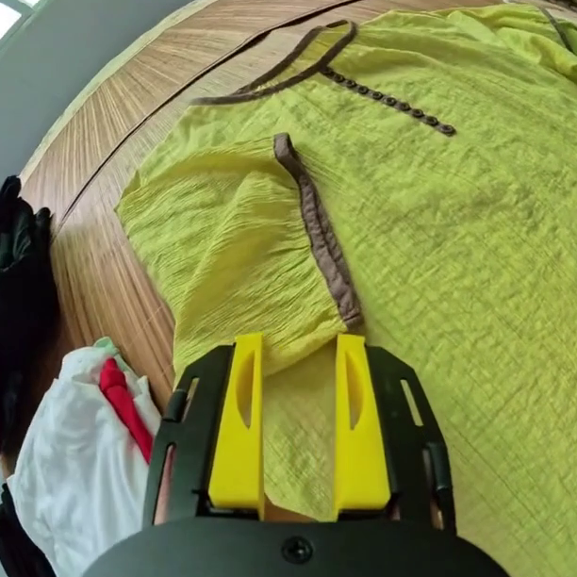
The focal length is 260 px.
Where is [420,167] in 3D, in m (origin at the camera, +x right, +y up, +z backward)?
(0.126, 0.125, -0.234)

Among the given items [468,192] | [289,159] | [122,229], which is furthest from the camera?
[122,229]

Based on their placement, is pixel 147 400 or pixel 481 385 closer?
pixel 481 385

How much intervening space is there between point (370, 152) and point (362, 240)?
0.340ft

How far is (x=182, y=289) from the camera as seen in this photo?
257mm

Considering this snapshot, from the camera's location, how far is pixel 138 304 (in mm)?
311

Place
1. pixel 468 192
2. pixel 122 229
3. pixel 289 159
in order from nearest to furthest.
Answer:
pixel 468 192
pixel 289 159
pixel 122 229

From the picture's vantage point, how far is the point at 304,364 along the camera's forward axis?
223mm

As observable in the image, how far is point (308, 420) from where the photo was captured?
209mm

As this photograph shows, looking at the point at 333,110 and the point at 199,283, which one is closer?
the point at 199,283

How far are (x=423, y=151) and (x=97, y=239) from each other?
0.482 metres

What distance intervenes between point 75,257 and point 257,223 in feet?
1.299

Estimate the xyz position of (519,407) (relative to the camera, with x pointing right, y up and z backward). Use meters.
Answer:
(0.196, -0.090, -0.154)

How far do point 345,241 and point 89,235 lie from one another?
44.1 cm

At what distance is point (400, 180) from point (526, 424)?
25.0cm

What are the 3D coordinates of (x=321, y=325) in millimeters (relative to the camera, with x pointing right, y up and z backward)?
(27, -29, -210)

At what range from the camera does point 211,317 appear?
227mm

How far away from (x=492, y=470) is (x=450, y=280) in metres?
0.169

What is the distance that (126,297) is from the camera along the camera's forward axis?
322 mm

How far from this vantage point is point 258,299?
22.7cm

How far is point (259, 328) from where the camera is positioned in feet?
0.713

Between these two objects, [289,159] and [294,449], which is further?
[289,159]

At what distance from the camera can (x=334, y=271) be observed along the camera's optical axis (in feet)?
0.734
